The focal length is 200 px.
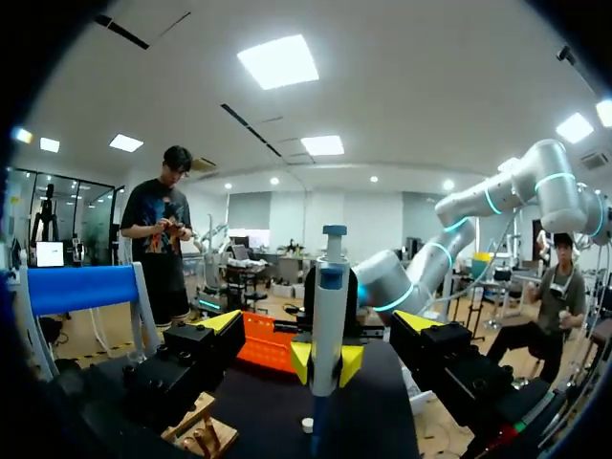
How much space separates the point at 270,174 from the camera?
4248 millimetres

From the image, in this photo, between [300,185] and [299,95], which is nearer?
[299,95]

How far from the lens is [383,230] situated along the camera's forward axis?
200.65 inches

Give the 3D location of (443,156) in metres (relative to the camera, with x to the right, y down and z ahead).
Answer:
(2.232, -1.458, 2.835)

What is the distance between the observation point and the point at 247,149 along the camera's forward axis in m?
3.16

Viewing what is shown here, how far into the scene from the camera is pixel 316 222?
214.85 inches

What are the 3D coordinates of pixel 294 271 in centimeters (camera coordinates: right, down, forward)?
(-43.4, 63.5, 403.8)

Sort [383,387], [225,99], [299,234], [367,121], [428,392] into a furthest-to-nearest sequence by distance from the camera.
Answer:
[299,234], [367,121], [225,99], [428,392], [383,387]

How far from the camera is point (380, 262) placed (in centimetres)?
37.9

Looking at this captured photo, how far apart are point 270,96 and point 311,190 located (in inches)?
150.10

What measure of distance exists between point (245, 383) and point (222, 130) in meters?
3.05

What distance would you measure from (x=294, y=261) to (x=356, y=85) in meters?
3.27

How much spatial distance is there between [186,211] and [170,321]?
2.617ft

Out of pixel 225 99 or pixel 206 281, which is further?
pixel 206 281

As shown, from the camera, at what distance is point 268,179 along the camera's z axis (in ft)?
15.06

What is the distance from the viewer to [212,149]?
298.4 centimetres

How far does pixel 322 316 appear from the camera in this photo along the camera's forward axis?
134 millimetres

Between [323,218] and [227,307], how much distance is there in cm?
361.4

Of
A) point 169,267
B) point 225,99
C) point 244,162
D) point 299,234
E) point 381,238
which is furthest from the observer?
point 299,234

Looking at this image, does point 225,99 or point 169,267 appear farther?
point 225,99

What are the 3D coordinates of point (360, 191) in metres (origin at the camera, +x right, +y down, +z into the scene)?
(1.207, -1.275, 5.234)

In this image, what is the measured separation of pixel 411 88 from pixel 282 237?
4854 mm

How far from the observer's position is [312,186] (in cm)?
525.2
